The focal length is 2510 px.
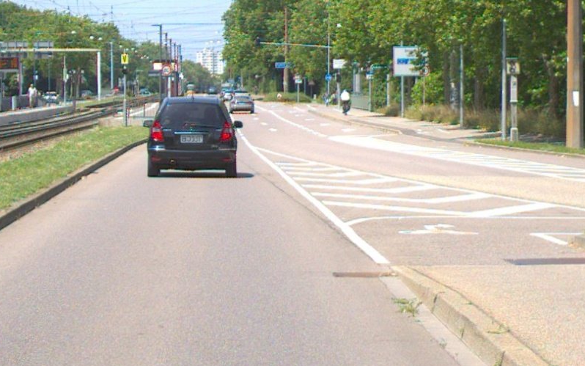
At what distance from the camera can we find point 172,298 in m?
19.0

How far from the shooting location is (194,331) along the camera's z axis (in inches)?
637

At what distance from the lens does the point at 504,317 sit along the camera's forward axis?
15.7 m

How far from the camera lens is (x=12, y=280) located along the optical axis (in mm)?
20432

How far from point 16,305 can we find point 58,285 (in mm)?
1763

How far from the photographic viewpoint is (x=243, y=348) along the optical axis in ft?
49.7

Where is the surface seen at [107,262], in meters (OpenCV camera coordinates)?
(-1.67, 0.71, 22.74)

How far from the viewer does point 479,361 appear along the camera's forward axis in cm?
1463

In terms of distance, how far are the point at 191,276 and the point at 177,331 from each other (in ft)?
15.4

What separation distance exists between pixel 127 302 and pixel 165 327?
1995 mm

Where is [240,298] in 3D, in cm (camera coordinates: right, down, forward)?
(-39, 87, 1891)

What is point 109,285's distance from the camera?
19814mm

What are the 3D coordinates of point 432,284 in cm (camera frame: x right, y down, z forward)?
(111, 79, 1997)

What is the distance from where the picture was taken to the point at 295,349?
15.2 metres

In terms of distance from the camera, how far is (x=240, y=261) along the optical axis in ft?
75.1
